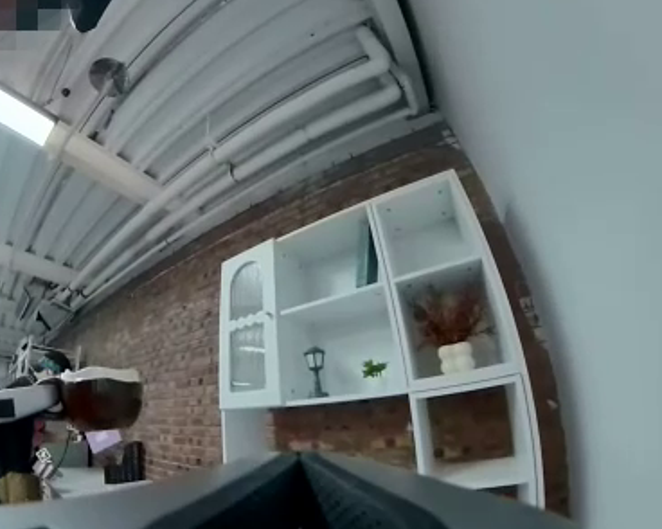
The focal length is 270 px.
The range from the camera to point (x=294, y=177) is 68 inches.
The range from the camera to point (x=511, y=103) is 27 inches.
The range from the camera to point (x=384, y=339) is 39 inches.
